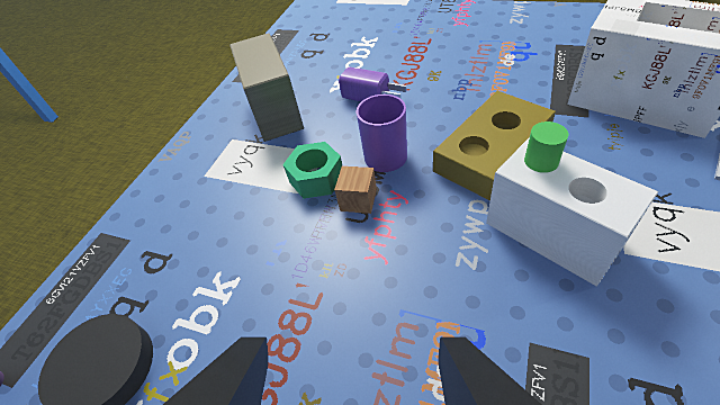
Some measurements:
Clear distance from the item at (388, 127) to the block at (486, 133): 23 mm
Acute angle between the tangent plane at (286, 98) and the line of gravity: 0°
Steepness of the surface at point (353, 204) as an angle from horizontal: 90°
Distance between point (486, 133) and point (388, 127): 75 mm
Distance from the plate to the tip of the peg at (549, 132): 22 mm
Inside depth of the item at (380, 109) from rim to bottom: 45 mm
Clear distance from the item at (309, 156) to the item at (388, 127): 19 mm
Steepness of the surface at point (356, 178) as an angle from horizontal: 0°
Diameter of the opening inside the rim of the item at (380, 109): 33 mm
